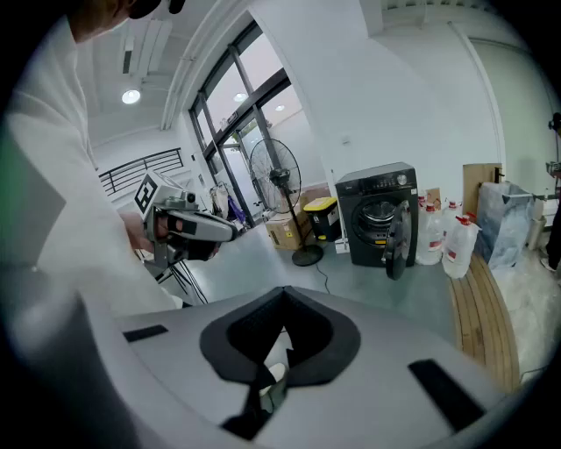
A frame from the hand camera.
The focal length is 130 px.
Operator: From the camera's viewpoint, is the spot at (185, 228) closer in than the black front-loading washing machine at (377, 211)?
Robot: yep
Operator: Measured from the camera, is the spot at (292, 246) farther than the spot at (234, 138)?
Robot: nope
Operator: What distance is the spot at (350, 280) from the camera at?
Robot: 1120 mm
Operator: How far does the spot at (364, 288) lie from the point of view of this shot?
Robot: 975 mm
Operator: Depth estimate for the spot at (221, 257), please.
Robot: 2721 mm
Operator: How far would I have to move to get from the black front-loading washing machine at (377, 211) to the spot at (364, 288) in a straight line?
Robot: 662 mm
